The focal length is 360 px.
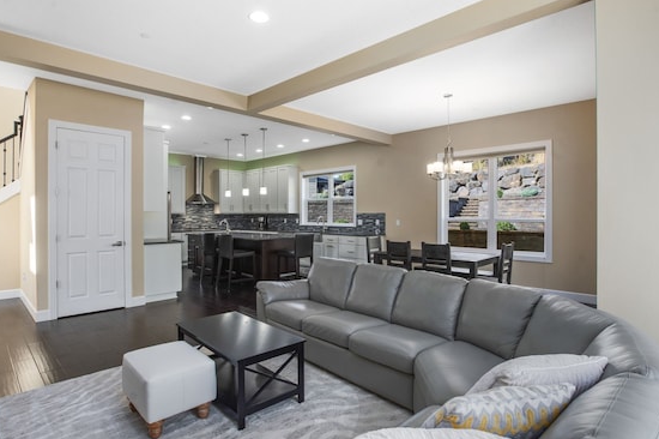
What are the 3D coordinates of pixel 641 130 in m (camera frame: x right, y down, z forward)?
(1.75, -0.50, 2.09)

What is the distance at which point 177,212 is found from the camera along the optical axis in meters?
8.95

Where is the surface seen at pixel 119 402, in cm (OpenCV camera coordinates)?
(-146, 127, 249)

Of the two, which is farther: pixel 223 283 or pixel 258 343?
pixel 223 283

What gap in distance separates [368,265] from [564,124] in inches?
158

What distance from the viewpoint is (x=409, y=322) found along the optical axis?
2.84m

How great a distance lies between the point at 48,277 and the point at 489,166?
6.53 m

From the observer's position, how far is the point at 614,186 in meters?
2.17

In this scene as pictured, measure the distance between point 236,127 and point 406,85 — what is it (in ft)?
10.9

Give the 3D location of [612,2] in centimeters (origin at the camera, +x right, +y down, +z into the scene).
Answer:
(169, -129, 221)

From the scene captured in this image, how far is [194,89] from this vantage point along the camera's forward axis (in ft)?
14.3

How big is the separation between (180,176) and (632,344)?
363 inches

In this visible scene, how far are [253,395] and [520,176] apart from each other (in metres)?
5.31

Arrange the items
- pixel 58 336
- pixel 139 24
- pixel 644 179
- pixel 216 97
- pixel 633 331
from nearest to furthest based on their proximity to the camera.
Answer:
pixel 633 331 < pixel 644 179 < pixel 139 24 < pixel 58 336 < pixel 216 97

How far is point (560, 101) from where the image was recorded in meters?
5.22

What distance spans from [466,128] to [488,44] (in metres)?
2.96

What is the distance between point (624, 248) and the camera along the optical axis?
84.7 inches

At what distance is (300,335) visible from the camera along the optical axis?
3200mm

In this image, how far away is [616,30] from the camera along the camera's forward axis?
2.17m

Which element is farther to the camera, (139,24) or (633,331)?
(139,24)

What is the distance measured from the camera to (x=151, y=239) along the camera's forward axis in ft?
18.8

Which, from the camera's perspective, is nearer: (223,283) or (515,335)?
(515,335)

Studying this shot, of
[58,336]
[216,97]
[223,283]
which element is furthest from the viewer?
[223,283]
